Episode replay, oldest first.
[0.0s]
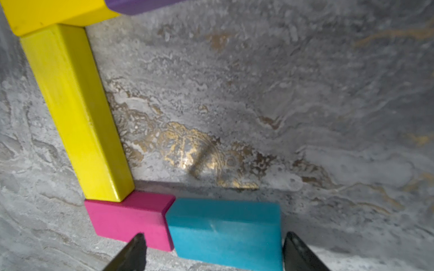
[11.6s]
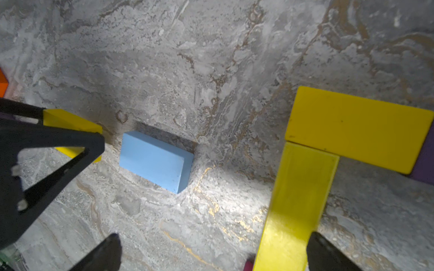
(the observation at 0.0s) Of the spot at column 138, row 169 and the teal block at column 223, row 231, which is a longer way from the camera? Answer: spot at column 138, row 169
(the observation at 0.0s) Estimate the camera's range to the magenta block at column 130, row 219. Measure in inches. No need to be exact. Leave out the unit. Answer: 4
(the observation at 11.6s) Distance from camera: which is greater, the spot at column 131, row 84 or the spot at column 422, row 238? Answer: spot at column 131, row 84
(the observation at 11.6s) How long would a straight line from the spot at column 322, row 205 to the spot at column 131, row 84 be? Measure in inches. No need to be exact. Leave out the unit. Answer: 7
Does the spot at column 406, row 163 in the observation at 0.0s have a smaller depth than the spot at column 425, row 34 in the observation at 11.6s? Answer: yes
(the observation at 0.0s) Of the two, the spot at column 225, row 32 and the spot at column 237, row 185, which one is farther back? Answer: spot at column 237, row 185
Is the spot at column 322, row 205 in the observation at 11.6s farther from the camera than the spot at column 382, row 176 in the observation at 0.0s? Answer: yes
